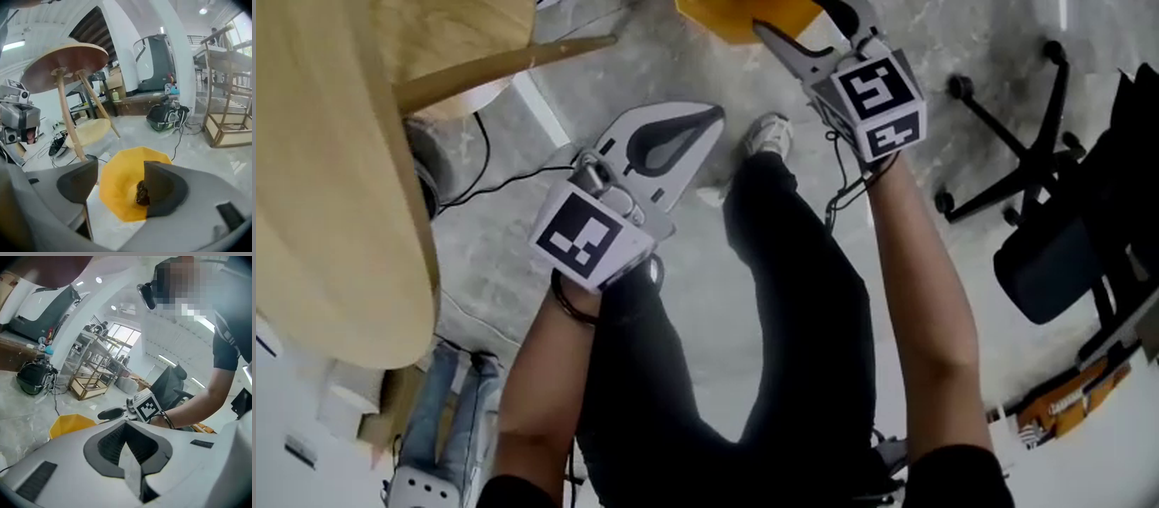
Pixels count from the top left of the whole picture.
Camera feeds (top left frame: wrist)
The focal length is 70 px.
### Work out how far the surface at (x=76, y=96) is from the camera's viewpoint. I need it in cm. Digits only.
280.6

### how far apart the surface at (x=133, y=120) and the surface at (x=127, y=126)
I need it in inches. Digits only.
6.7

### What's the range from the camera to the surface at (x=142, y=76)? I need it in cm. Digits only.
124.3

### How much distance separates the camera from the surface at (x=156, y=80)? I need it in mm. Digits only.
1148

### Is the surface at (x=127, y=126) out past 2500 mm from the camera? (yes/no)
no

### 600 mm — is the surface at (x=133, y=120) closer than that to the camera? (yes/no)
no

